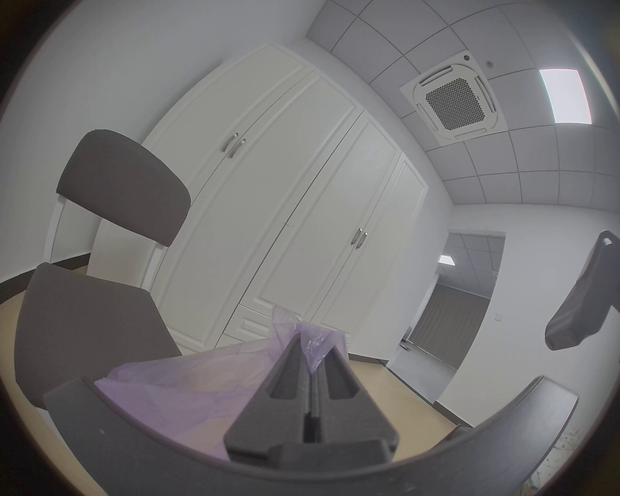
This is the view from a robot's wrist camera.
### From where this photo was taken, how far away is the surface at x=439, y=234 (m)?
2.170 m

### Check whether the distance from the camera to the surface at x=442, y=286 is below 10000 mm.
yes

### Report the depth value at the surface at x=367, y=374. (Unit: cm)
161.2 cm

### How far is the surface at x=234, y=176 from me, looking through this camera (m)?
0.658 m

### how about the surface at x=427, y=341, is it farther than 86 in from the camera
yes

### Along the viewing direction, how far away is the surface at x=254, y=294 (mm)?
760 mm

